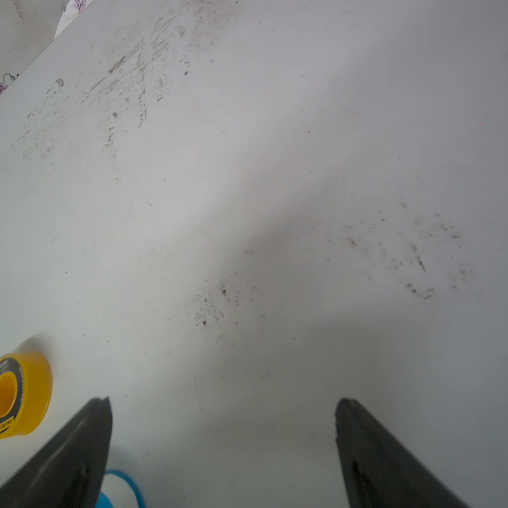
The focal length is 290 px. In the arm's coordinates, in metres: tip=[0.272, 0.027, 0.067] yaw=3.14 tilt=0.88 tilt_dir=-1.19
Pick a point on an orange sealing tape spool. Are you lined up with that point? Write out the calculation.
Orange sealing tape spool: at (17, 387)
Going straight down, the gripper lands at: (268, 394)
Offset right in the picture ≈ -0.181 m
Offset up in the picture ≈ -0.003 m
Picture right, in the arm's axes = (cos(yaw), sin(yaw)) = (cos(3.14), sin(3.14)) = (-1.000, 0.002)
Picture up, in the arm's axes = (-sin(yaw), cos(yaw)) = (-0.002, -1.000)
Move = offset right × picture right + offset up × picture up = -0.181 × (-1.000, 0.002) + (-0.003) × (-0.002, -1.000) = (0.181, 0.003) m
Target = tip + move = (0.272, 0.027) + (0.181, 0.003) = (0.453, 0.030) m
Distance to move = √(0.181² + 0.003²) = 0.181 m
Lined up (within 0.02 m)? 0.181 ≥ 0.02, so no
